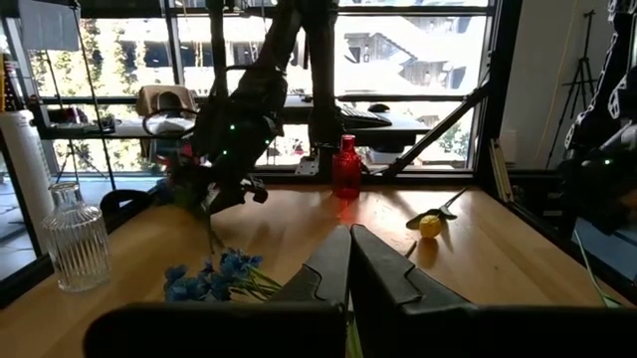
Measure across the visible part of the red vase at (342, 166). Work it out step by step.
Actual size ≈ 5.9 cm
Opposite edges: (332, 166), (360, 166)
Size in pixels = 360 - 332 = 28 px
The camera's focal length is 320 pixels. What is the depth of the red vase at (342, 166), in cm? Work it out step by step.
Depth = focal length * actual size / size in pixels = 320 * 5.9 / 28 = 67.4 cm
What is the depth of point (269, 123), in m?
0.483
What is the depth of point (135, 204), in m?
0.592
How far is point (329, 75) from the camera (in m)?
0.662
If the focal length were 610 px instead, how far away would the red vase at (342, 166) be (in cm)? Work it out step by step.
Depth = focal length * actual size / size in pixels = 610 * 5.9 / 28 = 128.5 cm
